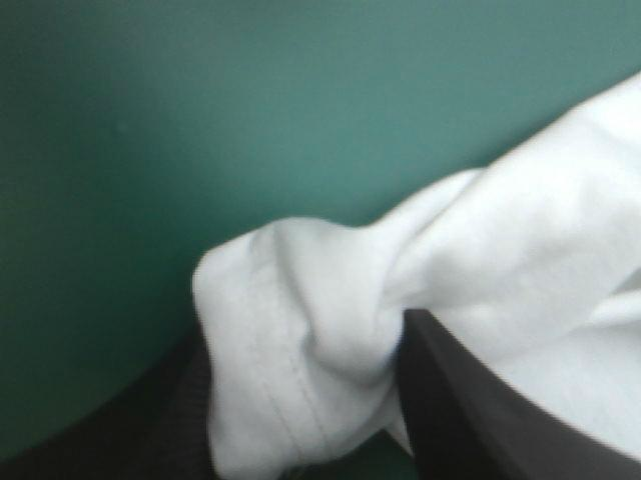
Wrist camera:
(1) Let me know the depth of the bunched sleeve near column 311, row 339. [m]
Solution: About 0.109 metres from the camera.
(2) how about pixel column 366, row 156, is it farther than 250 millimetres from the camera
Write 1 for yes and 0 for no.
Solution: 0
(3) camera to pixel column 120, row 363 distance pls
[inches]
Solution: Estimated at 4.6 inches.
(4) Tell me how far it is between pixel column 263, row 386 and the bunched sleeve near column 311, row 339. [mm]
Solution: The distance is about 14 millimetres.
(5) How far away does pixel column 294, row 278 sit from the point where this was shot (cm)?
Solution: Around 11.1 centimetres.
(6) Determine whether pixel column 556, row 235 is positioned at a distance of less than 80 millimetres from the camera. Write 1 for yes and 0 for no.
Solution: 0
